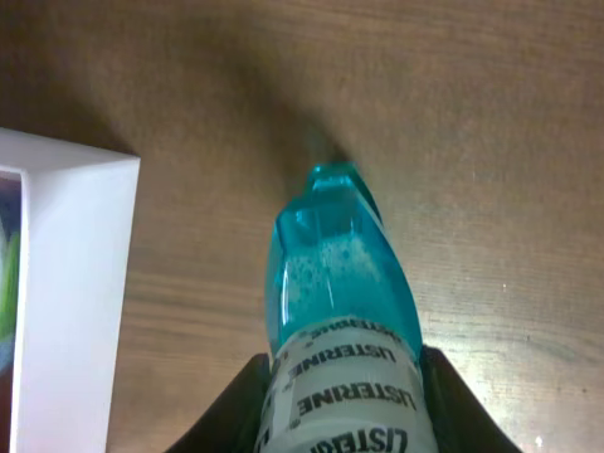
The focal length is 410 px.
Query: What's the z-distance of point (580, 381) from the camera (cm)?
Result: Depth: 25.2 cm.
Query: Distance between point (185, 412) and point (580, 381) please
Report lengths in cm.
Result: 25.2 cm
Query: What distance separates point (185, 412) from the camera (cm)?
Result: Approximately 25.5 cm.
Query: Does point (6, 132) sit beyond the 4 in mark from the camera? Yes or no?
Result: yes
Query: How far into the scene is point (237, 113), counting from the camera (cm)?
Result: About 21.6 cm from the camera.
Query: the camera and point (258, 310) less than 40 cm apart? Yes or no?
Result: yes
